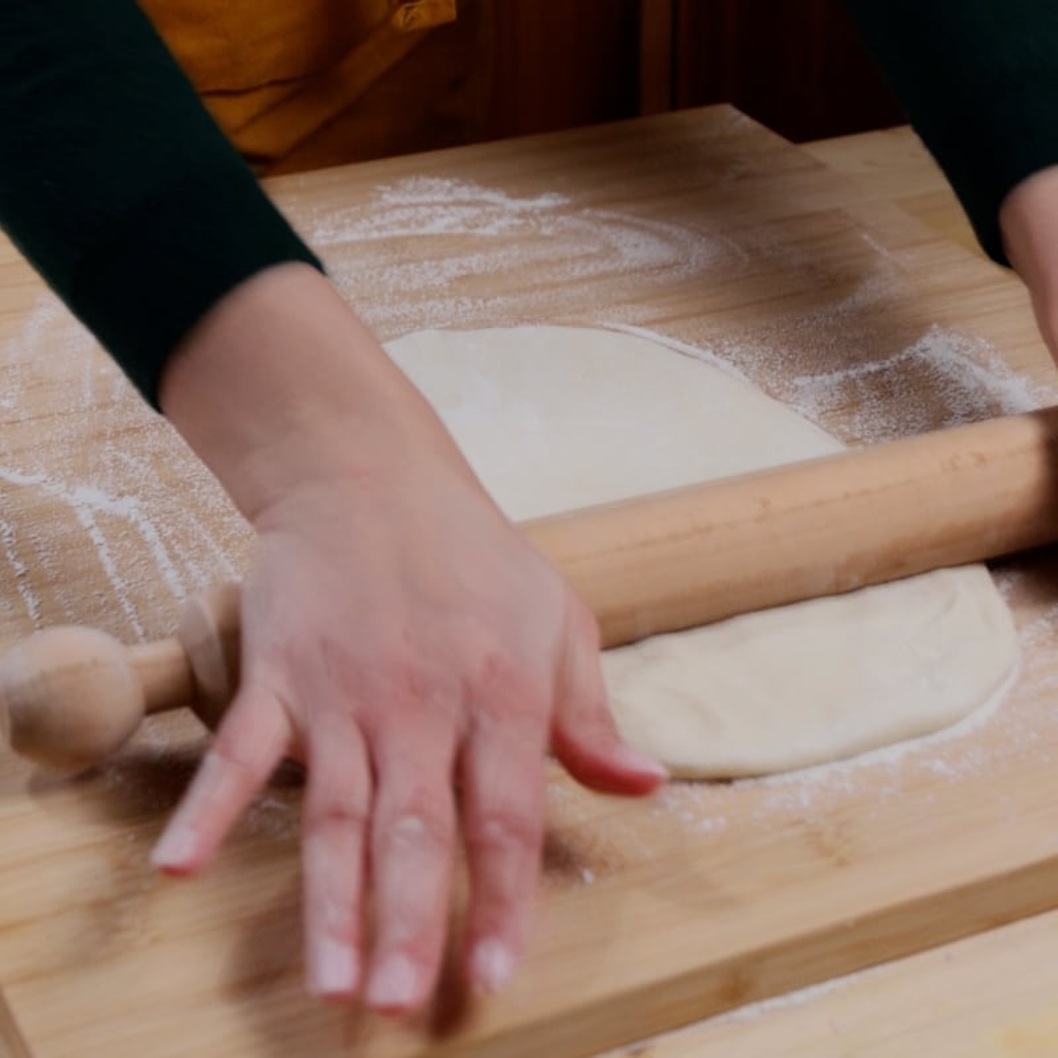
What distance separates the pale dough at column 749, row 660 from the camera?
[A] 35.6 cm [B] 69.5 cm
[B]
